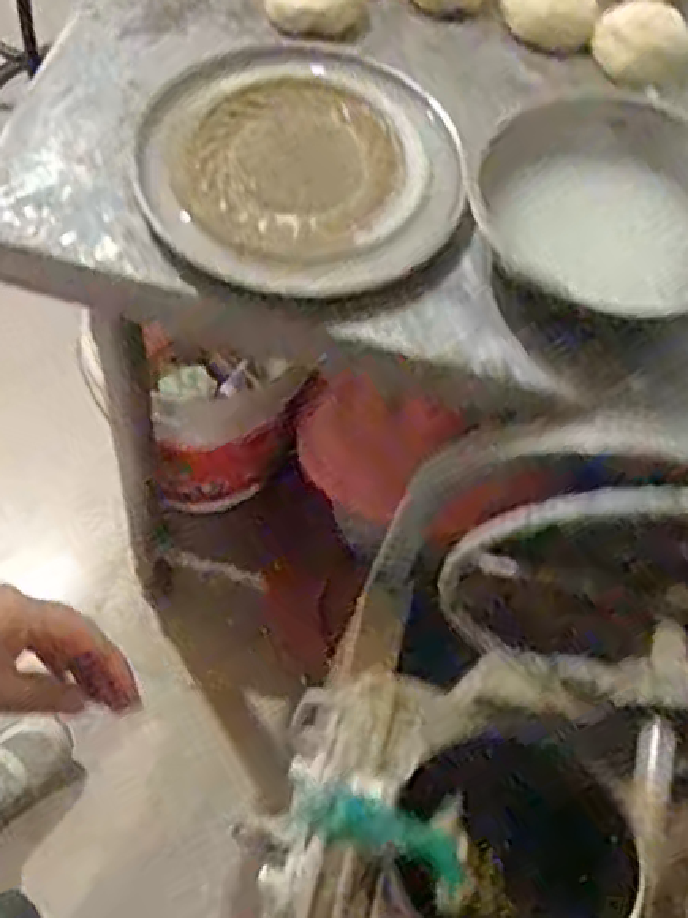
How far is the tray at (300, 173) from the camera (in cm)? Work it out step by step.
Edges: (135, 173), (466, 173)
Real span: about 24.6 cm
Apparent span = 466 - 135 = 331 px
Focal length: about 950 px
Distance = focal length * real span / apparent span = 950 * 24.6 / 331 = 70.6 cm
